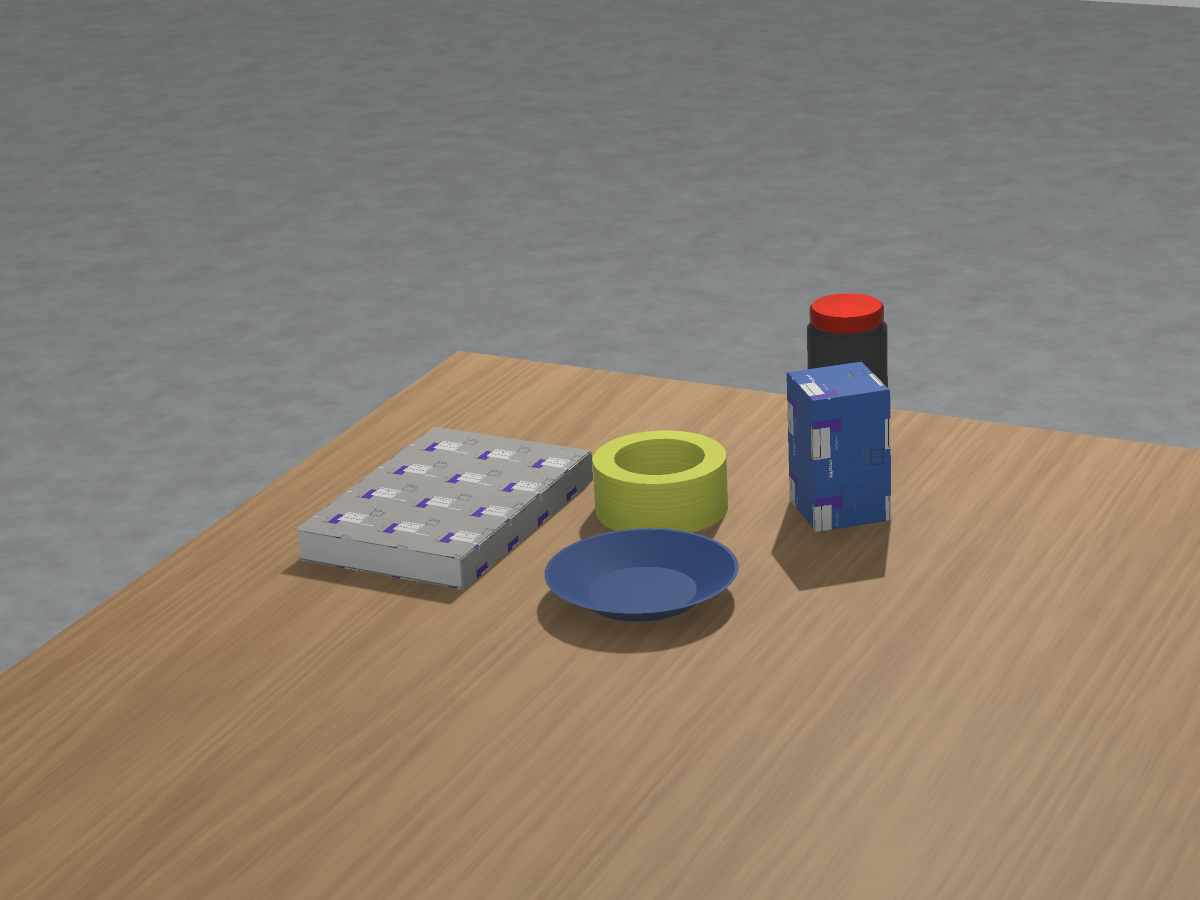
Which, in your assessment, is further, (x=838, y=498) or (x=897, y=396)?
(x=897, y=396)

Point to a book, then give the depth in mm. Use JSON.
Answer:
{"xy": [445, 507], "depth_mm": 2184}

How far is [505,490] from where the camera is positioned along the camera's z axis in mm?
2209

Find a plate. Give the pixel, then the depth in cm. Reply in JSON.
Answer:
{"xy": [641, 573], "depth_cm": 210.5}

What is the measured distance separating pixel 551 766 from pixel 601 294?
3049mm

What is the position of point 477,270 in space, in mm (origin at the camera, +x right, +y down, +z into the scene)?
(-232, -339, 5004)

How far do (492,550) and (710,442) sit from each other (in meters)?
0.220

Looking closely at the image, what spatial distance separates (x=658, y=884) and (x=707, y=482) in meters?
0.542

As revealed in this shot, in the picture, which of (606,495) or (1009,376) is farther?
(1009,376)

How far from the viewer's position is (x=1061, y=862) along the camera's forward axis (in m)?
1.694

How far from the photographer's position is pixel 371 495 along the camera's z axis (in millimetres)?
2214

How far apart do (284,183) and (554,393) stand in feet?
10.512

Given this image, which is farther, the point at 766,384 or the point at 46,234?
the point at 46,234

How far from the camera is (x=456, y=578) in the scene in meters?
2.105

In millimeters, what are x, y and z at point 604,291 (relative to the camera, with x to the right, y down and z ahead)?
(8, -291, 4861)

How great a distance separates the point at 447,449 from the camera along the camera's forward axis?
90.40 inches

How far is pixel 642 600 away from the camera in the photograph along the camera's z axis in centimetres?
206.1

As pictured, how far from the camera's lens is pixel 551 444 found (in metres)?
2.294

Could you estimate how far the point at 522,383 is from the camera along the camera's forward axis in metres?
2.504
